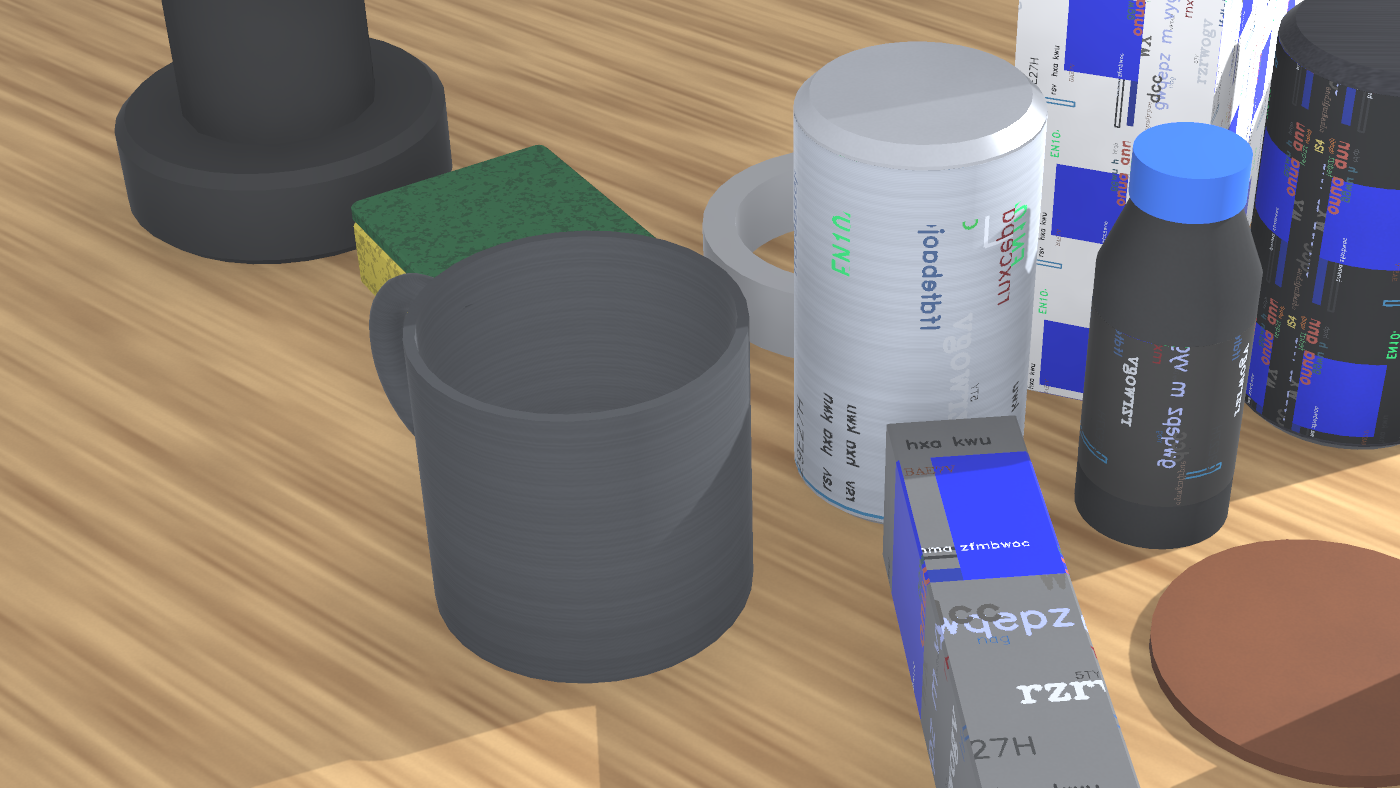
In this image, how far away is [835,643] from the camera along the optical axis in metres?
0.572

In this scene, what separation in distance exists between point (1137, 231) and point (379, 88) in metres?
0.312

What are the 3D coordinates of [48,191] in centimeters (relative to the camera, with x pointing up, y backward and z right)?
(7.3, -78.1, -23.5)

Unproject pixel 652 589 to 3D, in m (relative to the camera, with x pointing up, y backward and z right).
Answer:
(-0.049, -0.549, -0.012)

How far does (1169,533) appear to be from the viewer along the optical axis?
59.7 cm

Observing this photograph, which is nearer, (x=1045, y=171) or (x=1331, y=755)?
(x=1331, y=755)

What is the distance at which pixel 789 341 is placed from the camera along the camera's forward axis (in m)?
0.679

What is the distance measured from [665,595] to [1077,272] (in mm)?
168

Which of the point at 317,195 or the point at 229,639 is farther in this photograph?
the point at 317,195

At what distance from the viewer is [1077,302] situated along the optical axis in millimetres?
639

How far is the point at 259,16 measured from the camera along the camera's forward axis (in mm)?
705

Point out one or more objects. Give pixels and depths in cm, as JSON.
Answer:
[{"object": "mug", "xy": [582, 495], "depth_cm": 52.7}]

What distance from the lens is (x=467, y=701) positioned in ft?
1.830

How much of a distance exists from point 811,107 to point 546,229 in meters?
0.153

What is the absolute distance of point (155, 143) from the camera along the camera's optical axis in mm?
735

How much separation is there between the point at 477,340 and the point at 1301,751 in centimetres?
23.8

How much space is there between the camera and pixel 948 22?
2.868 feet

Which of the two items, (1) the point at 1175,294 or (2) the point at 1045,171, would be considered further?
(2) the point at 1045,171
